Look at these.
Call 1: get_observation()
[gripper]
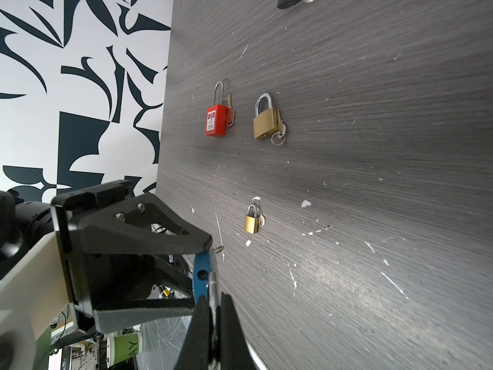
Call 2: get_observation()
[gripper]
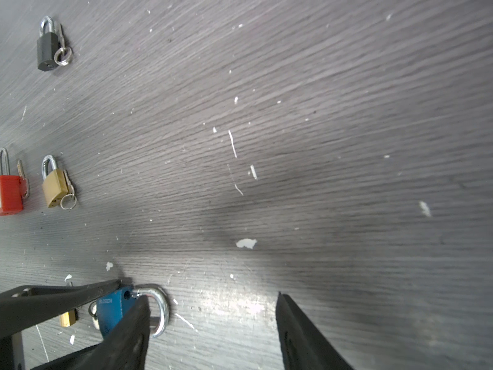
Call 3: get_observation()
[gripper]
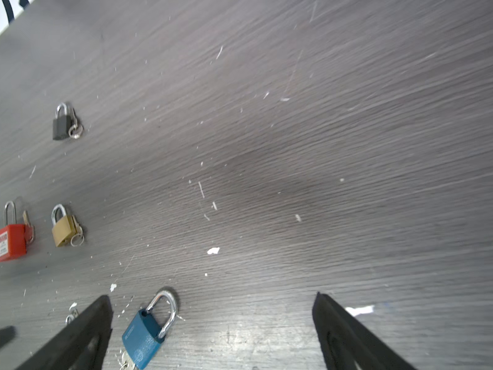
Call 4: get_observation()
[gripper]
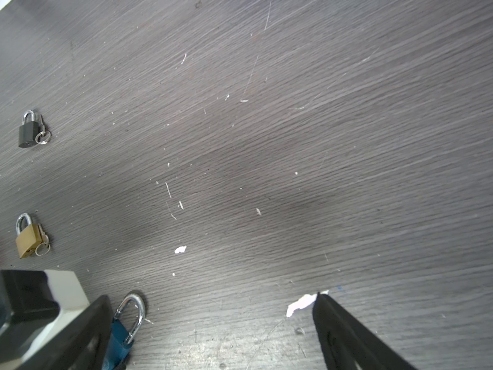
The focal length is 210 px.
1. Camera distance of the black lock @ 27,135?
24.8 centimeters.
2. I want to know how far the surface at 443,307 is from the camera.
15.0 centimeters.
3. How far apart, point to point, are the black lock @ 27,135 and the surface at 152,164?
21.4 centimeters.
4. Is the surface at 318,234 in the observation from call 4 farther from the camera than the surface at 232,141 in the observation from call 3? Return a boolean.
False
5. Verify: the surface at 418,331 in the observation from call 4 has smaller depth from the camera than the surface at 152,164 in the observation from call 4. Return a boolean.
True
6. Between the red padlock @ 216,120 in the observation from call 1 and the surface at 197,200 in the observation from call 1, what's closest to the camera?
The red padlock @ 216,120 in the observation from call 1.
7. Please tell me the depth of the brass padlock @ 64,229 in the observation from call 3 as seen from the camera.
23.9 centimeters.
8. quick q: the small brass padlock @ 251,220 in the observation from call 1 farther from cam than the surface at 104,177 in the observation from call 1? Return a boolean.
False
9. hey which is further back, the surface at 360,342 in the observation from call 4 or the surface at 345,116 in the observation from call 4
The surface at 345,116 in the observation from call 4.
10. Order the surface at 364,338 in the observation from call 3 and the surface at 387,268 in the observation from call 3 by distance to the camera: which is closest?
The surface at 364,338 in the observation from call 3.
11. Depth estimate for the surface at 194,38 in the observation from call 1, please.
48.2 centimeters.
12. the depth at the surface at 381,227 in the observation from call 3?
16.5 centimeters.
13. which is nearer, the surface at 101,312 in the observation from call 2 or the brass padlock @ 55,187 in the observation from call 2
The surface at 101,312 in the observation from call 2.
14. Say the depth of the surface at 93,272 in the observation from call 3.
23.1 centimeters.
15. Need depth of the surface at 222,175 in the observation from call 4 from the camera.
19.3 centimeters.
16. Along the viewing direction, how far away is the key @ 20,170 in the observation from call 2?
23.4 centimeters.
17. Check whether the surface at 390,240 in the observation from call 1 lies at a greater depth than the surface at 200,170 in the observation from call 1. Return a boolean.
False
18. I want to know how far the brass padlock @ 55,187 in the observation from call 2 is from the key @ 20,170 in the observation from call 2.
11.6 centimeters.
